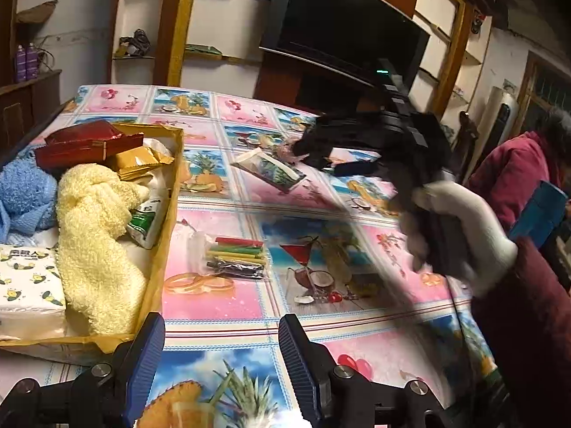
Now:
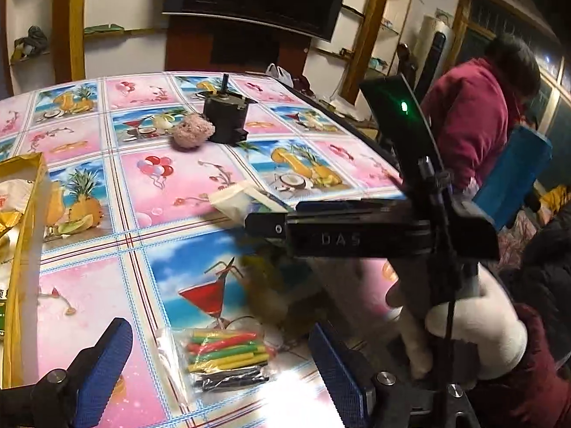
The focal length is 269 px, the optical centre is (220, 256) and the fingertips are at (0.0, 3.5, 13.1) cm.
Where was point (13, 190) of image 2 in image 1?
[156, 146]
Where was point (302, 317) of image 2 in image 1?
[361, 284]
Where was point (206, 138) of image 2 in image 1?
[300, 159]
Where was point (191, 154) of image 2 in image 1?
[289, 167]
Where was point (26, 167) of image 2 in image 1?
[165, 136]
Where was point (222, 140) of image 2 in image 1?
[312, 163]
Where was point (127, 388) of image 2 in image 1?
[236, 290]
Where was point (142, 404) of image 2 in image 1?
[245, 303]
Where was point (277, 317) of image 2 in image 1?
[344, 278]
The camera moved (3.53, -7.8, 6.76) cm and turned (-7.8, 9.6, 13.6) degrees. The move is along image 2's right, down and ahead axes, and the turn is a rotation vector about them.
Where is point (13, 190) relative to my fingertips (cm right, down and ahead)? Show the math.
In image 1: (156, 146)
Lens distortion: too large to triangulate
Depth ≈ 18.0 cm
Right of the camera ≈ -18.3 cm
Down from the camera ≈ -5.8 cm
Offset = (right, down, depth) − fingertips = (-18.3, -5.8, 18.0) − (0.0, 3.5, 13.1) = (-18.3, -9.3, 4.9) cm
Between the fingers? no
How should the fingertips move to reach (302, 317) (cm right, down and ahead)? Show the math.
In image 1: (361, 284)
Lens distortion: significant, but it mostly cancels in the depth
Corrected for the turn = (361, 284) rotated by (7.8, -9.6, -13.6) degrees = (307, 220)
Parallax in y = 220 − 317 = -97 px
Pixels from centre = 220 − 256 = -36 px
Depth = (focal length × move down − pixels from centre × move ahead) ÷ parallax = (269 × (-7.8) − (-36) × 6.76) ÷ (-97) = (-2098.2 − (-243.36)) ÷ (-97) = -1854.84 ÷ (-97) = 19.1 cm
Right of the camera ≈ 6.2 cm
Down from the camera ≈ 4.6 cm
Offset = (right, down, depth) − fingertips = (6.2, 4.6, 19.1) − (0.0, 3.5, 13.1) = (6.2, 1.1, 6.0) cm
Between the fingers? no
